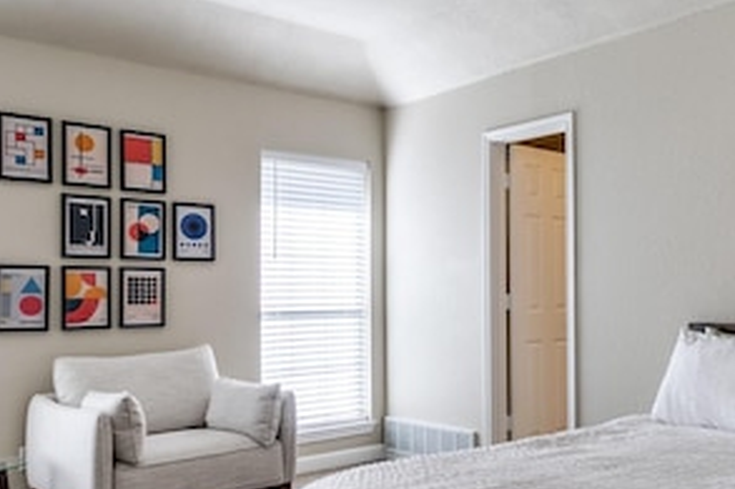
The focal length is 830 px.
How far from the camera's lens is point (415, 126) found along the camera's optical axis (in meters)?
5.63

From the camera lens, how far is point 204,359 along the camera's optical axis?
4.86 metres

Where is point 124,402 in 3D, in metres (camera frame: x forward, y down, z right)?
(3.95, 0.71, -1.05)

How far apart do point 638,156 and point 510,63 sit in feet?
3.66

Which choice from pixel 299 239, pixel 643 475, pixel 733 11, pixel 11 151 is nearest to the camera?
pixel 643 475

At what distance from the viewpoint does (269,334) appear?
5.44 meters

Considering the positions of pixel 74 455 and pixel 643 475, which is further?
pixel 74 455

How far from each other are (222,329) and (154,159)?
1062 mm

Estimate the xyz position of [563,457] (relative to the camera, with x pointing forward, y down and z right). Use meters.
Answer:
(2.55, 0.69, 0.63)

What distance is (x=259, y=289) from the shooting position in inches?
213

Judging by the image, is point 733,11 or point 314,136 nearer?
point 733,11

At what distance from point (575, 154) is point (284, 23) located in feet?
6.37

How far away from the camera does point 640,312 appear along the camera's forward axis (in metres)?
3.99

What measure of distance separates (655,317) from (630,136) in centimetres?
93

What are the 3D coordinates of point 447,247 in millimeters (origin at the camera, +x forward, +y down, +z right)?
(5316, 18, 529)

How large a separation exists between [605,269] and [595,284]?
10 centimetres

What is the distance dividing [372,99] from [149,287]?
6.30 feet

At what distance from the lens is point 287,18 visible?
16.8 ft

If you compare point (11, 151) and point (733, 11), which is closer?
point (733, 11)

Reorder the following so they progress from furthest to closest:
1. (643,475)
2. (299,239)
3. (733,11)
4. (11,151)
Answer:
(299,239) → (11,151) → (733,11) → (643,475)

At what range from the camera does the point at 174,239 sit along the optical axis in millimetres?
5127

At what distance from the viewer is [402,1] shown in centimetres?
469

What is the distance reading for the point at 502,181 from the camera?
199 inches
